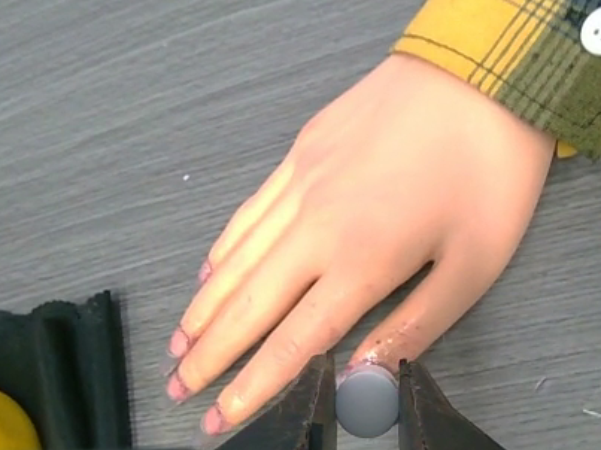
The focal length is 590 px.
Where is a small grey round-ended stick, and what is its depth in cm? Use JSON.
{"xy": [369, 400], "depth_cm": 12.9}
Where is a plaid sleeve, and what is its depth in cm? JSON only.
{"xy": [504, 12], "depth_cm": 16.6}
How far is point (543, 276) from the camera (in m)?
0.194
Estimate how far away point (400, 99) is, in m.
0.180
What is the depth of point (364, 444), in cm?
20.4
